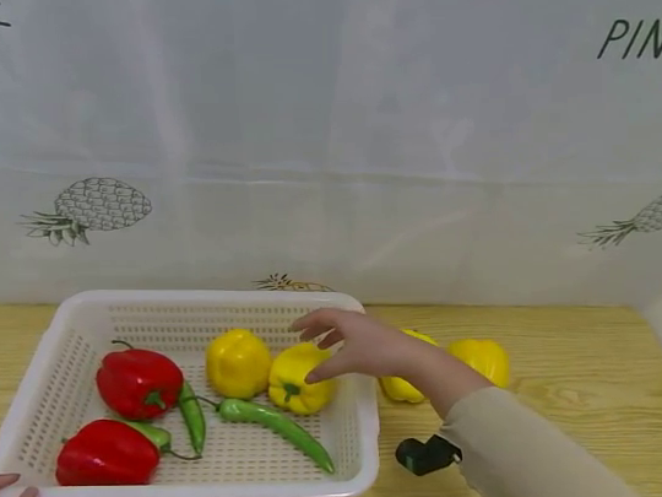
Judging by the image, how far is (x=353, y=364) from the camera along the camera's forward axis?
505mm

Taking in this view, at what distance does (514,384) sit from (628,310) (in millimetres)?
248

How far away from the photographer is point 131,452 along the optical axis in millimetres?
555

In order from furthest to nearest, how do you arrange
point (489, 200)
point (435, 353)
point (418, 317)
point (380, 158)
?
point (418, 317) > point (489, 200) > point (380, 158) > point (435, 353)

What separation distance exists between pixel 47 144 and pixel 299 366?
34.5 cm

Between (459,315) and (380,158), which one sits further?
(459,315)

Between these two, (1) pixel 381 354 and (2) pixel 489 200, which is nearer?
(1) pixel 381 354

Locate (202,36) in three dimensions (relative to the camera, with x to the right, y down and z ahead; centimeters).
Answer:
(-9.3, -17.2, 41.9)

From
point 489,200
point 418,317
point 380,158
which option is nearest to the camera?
point 380,158

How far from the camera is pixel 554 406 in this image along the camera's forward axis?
66.3 cm

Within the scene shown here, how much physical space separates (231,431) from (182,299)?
18.3 cm

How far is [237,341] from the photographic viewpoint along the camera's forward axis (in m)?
0.629

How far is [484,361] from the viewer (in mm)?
636

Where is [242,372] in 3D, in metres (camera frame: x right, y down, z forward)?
(-0.099, 0.155, 0.625)

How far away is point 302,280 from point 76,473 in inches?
13.19

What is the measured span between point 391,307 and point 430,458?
0.351 metres

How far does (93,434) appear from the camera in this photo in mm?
550

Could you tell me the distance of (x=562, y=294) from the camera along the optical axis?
30.38 inches

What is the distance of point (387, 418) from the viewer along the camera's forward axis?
2.181 ft

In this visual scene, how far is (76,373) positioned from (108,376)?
43 mm

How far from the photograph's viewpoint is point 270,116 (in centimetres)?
48.0

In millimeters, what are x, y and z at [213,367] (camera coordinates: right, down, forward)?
(-133, 151, 635)

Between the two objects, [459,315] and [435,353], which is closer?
[435,353]
